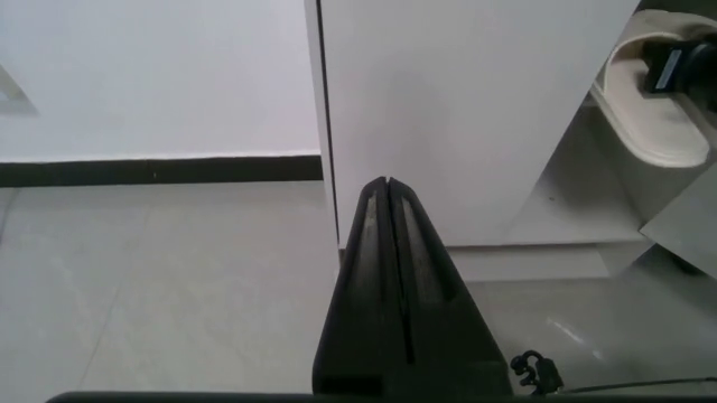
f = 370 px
In this picture, how far from the camera is the floor at <168, 292>? A rough figure will do.
Answer:
61 cm
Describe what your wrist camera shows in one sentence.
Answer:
A black gripper points toward a white cabinet with an open shelf on the right holding pale, rounded footwear-like items, with a light, shiny floor and a white wall with a black baseboard on the left.
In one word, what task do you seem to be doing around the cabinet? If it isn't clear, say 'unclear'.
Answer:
Unclear
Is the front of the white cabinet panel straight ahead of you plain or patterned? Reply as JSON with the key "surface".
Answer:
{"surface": "plain"}
Which has more distance from the camera: point <713, 327> or point <418, 116>?
Answer:
point <713, 327>
